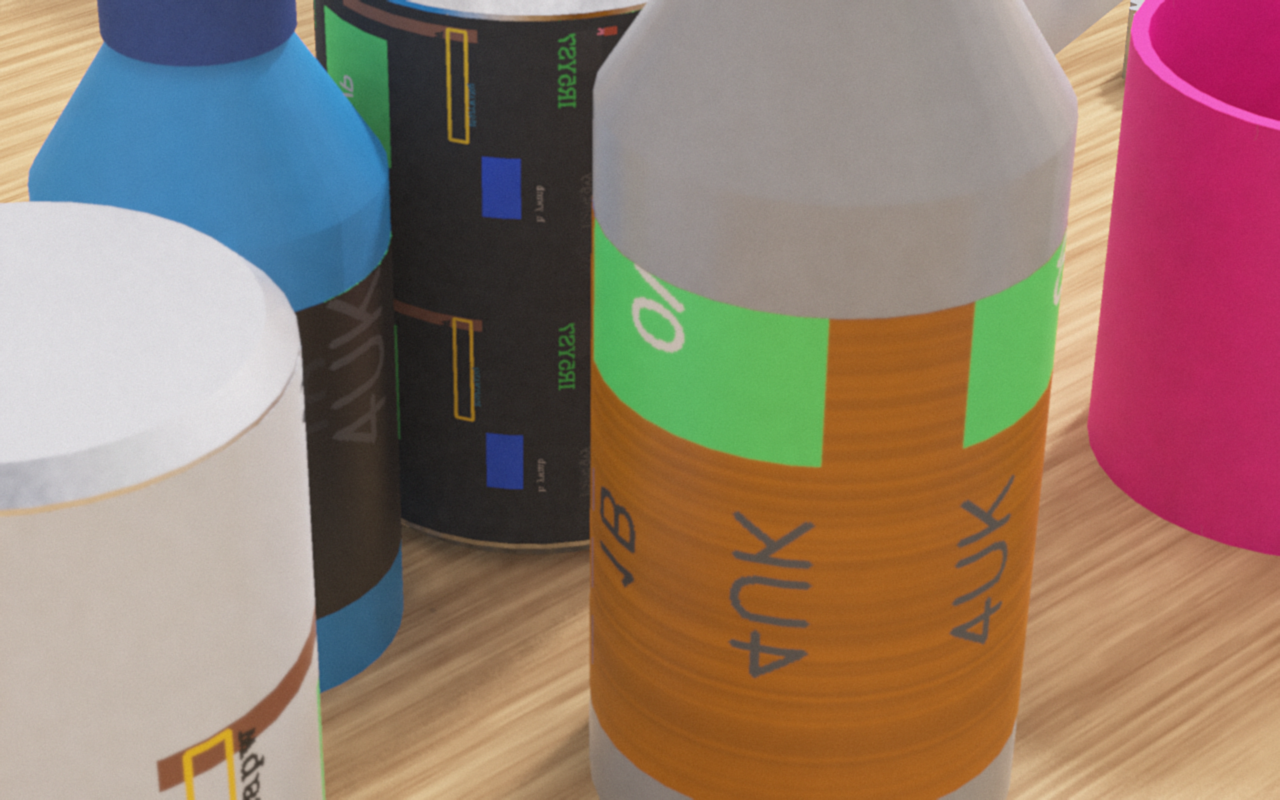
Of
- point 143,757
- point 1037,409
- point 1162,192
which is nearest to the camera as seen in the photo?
point 143,757

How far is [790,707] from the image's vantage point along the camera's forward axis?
1.388ft

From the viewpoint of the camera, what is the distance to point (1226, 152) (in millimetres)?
490

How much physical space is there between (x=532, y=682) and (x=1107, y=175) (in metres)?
0.225

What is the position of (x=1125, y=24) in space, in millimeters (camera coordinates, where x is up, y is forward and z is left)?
(93, 719, -120)

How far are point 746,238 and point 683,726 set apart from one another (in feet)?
0.277

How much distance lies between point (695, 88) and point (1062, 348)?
213 millimetres

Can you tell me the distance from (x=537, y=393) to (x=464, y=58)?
63 millimetres

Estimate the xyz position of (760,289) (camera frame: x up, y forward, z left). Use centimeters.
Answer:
(1.5, 38.9, -1.6)

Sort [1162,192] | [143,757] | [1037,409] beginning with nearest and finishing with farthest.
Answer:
1. [143,757]
2. [1037,409]
3. [1162,192]

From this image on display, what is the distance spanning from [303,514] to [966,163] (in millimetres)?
98

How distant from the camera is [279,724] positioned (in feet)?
1.253

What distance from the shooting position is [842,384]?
0.394m

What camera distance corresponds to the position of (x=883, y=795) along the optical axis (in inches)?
17.06

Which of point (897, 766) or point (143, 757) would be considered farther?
point (897, 766)

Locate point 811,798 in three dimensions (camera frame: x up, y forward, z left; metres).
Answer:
(-0.059, 0.432, -0.025)

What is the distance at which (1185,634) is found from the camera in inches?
19.74

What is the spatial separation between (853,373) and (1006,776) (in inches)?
3.70

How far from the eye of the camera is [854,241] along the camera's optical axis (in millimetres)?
383

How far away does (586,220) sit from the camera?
48.1cm

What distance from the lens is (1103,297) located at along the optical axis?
54.0cm

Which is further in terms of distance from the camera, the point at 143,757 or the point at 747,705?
the point at 747,705
